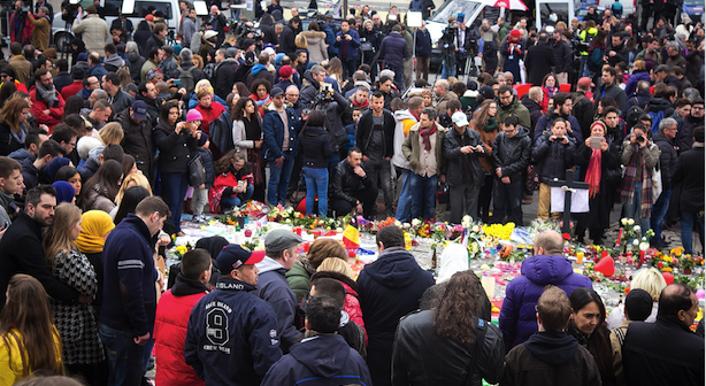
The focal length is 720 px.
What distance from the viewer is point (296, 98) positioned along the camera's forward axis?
34.5 feet

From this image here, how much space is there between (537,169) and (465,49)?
8648 millimetres

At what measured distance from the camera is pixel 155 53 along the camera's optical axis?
507 inches

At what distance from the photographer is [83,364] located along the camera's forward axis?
5.18 metres

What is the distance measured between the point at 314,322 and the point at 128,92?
8063 millimetres

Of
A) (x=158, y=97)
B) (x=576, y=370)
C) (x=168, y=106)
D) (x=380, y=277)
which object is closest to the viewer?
(x=576, y=370)

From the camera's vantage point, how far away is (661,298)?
175 inches

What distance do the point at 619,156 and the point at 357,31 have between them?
340 inches

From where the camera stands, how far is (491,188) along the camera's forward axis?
33.6 feet

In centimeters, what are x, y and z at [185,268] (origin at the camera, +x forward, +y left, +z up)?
(457, 107, -48)

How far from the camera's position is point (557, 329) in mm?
4055

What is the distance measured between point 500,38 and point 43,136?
13699 millimetres

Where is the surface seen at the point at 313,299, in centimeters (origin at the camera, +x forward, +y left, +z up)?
(386, 21, -57)

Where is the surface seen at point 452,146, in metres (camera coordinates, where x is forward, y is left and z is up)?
(9.59, -1.33, 0.62)

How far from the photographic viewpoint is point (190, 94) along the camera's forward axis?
11898mm

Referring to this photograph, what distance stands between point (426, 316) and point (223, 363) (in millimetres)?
1210

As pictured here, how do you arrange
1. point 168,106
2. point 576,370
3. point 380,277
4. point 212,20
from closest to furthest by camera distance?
point 576,370 < point 380,277 < point 168,106 < point 212,20

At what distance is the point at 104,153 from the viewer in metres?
7.20

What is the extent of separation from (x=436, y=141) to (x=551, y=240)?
14.5 ft

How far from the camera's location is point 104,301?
5.08 metres

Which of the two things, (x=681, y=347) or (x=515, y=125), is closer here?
(x=681, y=347)
